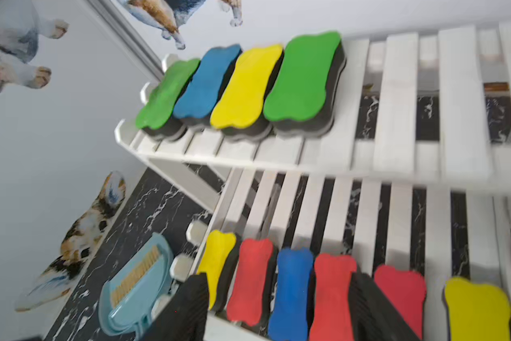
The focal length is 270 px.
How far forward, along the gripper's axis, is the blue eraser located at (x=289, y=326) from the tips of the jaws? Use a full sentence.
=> For the fingertips to be even with the blue eraser located at (x=289, y=326), the arm must advance 7.3 cm.
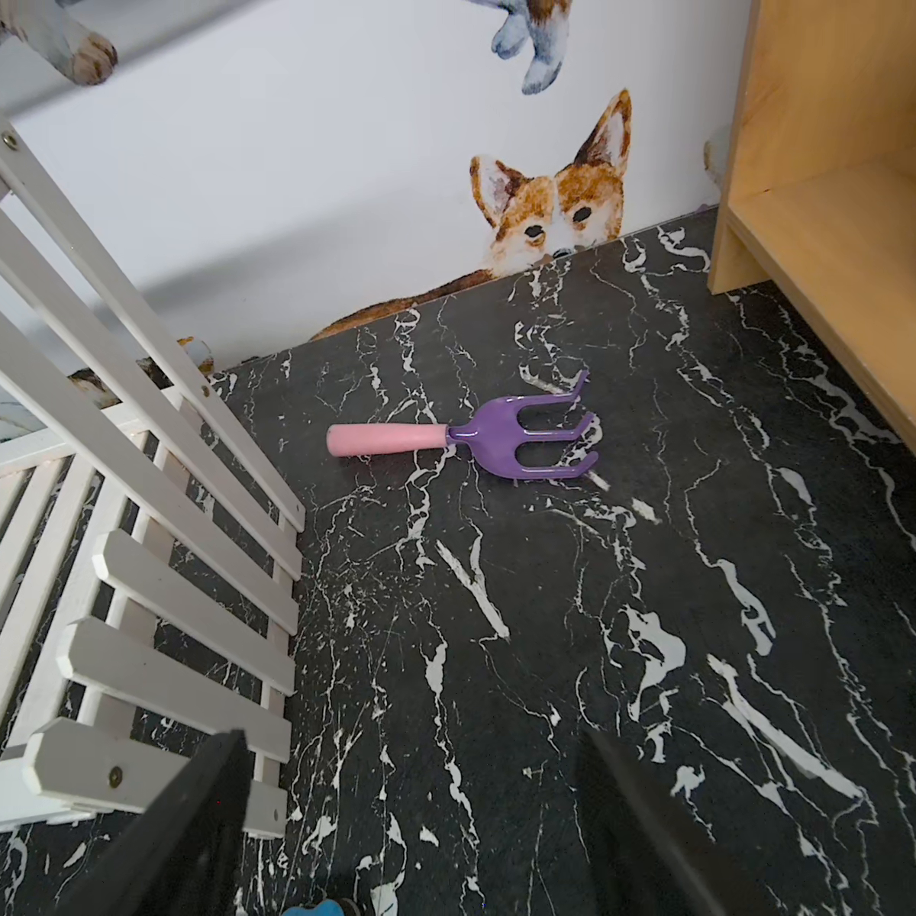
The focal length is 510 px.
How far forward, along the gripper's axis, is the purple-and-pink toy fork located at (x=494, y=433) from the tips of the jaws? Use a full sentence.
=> For the fingertips to be even with the purple-and-pink toy fork located at (x=494, y=433), the arm must advance 29.4 cm.
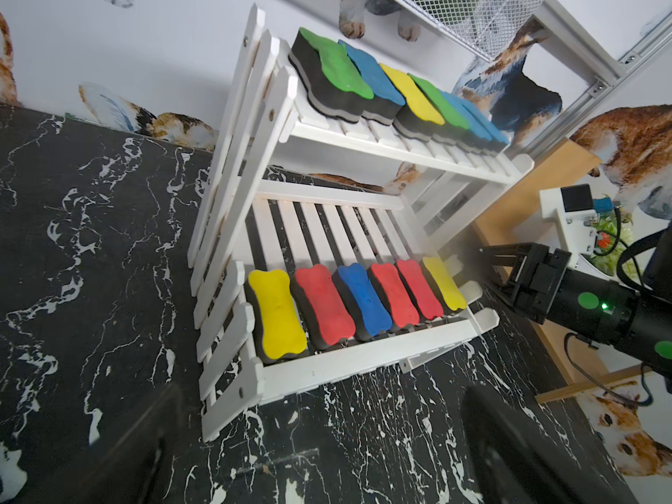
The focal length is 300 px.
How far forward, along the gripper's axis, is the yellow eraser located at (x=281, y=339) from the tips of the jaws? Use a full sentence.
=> For the fingertips to be even with the yellow eraser located at (x=281, y=339), the arm must advance 10.8 cm.
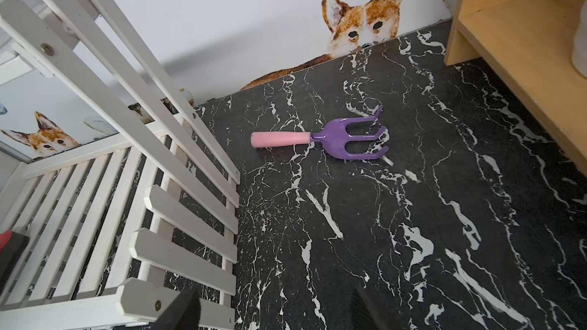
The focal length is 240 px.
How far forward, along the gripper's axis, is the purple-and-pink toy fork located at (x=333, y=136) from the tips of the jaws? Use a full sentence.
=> For the fingertips to be even with the purple-and-pink toy fork located at (x=333, y=136), the arm must advance 28.7 cm.
